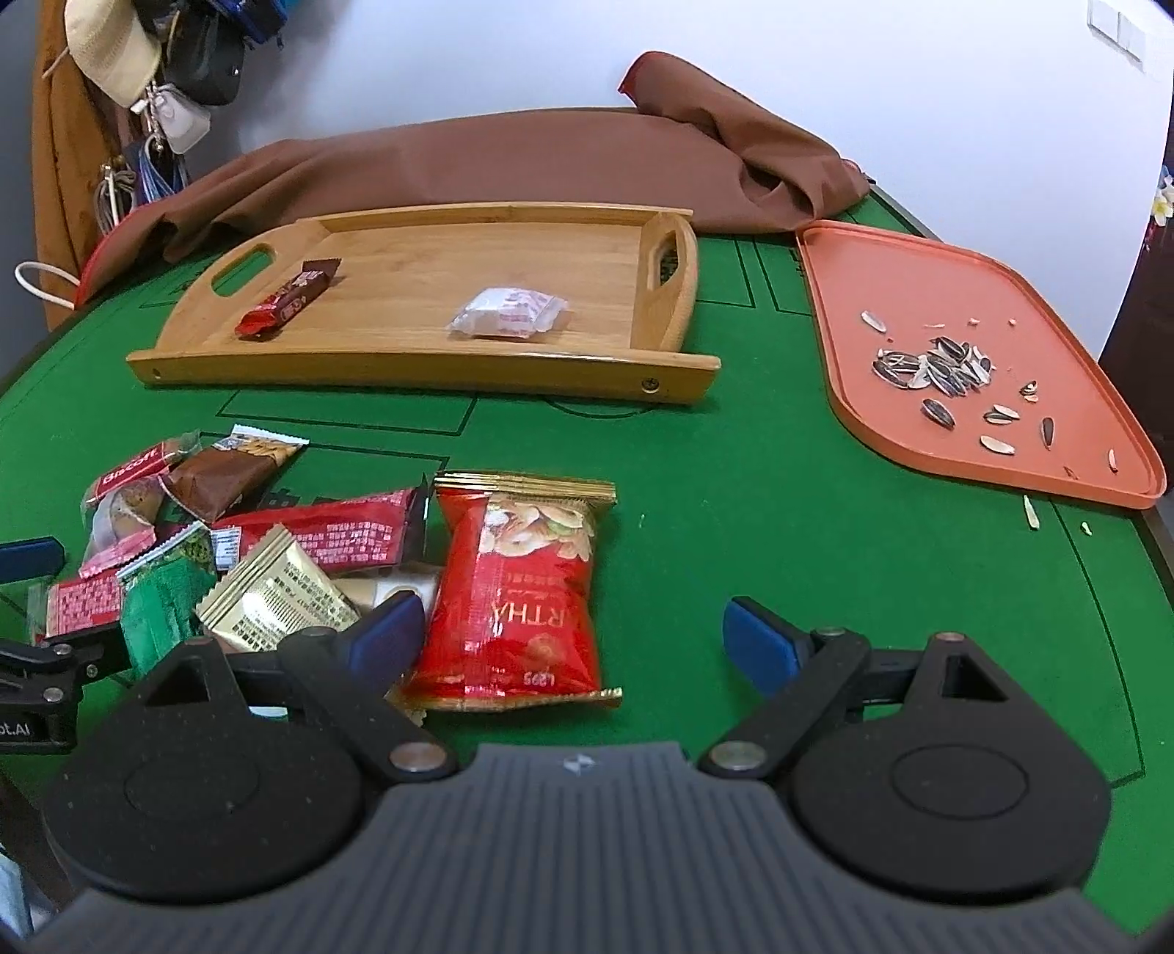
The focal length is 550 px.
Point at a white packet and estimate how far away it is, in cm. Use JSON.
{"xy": [511, 312], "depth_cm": 27.8}
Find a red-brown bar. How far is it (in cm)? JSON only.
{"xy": [290, 301], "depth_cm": 32.3}
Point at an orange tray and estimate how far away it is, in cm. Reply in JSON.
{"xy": [844, 309], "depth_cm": 34.1}
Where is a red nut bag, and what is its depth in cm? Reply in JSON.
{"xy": [514, 588], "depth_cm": 14.9}
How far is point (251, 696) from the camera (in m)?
0.077
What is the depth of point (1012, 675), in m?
0.149
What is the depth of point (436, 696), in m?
0.136
